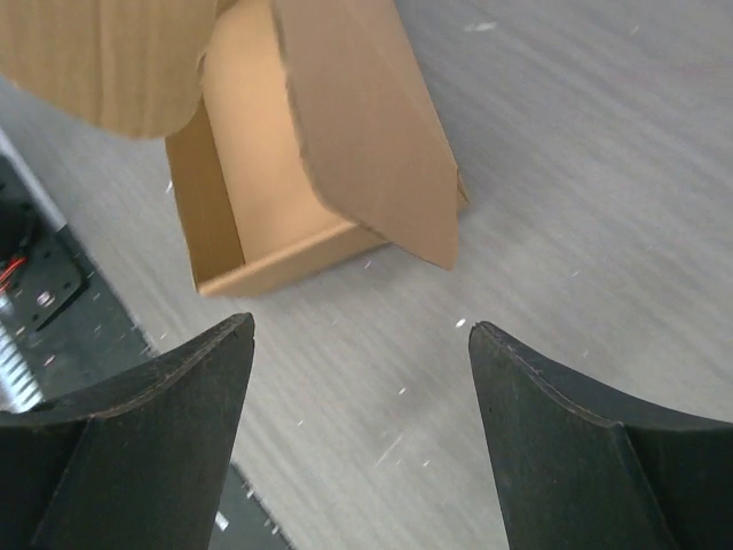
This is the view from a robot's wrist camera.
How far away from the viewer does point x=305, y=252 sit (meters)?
0.285 meters

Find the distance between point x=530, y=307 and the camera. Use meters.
0.303 meters

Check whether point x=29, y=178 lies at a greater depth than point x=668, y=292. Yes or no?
yes

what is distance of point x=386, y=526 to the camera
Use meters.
0.294 meters

